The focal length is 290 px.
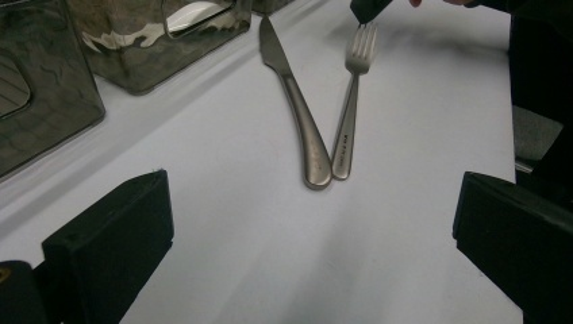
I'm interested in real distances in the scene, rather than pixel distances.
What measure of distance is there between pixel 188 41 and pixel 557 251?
240 millimetres

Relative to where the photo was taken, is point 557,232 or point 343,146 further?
point 343,146

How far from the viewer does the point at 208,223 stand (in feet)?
0.512

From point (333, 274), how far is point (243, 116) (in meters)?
0.124

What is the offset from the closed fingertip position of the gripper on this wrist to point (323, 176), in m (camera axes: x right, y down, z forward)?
(0.013, 0.001, 0.069)

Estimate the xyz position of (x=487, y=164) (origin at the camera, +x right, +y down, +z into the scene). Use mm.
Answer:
(151, 1, 219)

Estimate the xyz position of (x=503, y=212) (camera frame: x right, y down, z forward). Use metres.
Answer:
(0.051, 0.012, 0.068)

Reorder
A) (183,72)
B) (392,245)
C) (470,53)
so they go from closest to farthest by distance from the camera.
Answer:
(392,245), (183,72), (470,53)

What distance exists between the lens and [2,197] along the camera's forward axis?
0.149 m

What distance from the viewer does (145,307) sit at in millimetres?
126

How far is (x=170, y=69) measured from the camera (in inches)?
8.77

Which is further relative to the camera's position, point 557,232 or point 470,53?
point 470,53

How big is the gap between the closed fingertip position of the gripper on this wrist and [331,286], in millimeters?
63

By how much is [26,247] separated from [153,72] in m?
0.130

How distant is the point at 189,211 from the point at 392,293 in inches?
4.47

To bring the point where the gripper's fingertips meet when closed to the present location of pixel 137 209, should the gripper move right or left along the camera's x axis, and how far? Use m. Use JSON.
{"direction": "left", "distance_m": 0.044}

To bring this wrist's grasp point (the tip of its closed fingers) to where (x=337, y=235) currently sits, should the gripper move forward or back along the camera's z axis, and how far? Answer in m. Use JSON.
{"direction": "forward", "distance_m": 0.049}

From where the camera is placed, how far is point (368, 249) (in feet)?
0.525

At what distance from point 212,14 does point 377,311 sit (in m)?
0.238

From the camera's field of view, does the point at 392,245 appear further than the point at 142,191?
Yes

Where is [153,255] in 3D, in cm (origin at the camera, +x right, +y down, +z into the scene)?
(-3.5, 2.4, 7.6)

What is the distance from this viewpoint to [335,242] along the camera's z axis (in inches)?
6.28

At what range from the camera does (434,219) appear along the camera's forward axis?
0.180 m

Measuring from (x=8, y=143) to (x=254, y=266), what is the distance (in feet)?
0.457

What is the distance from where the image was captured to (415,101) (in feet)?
0.847

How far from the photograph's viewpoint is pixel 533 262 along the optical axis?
6.3cm

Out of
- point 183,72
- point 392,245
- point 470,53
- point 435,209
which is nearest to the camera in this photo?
point 392,245
